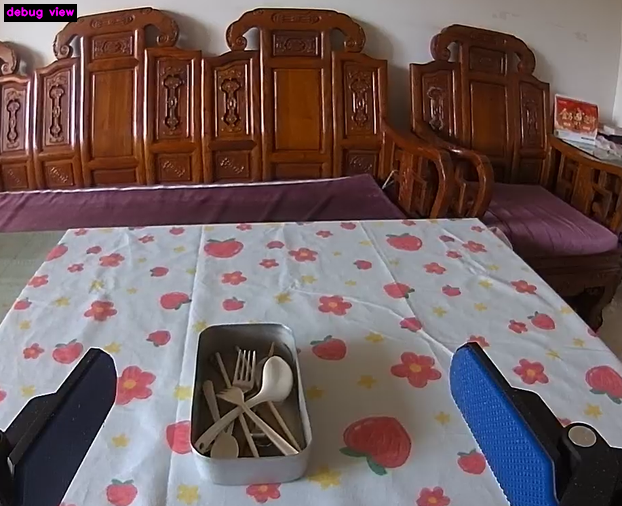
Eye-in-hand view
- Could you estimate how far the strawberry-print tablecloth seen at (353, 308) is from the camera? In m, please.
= 0.672
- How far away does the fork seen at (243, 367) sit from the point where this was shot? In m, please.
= 0.511
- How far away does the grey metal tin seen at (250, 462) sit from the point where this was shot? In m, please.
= 0.360
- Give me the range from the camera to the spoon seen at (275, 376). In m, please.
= 0.474
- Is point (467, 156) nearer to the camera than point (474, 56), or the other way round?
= point (467, 156)
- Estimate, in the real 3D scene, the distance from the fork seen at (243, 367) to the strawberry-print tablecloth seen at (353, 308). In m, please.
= 0.229
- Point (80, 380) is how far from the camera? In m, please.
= 0.089
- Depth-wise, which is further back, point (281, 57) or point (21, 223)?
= point (281, 57)
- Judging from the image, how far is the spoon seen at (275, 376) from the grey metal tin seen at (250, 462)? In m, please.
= 0.128
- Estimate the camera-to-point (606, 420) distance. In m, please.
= 0.440
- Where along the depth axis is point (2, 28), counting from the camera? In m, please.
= 1.195
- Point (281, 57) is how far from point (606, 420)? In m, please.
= 1.464
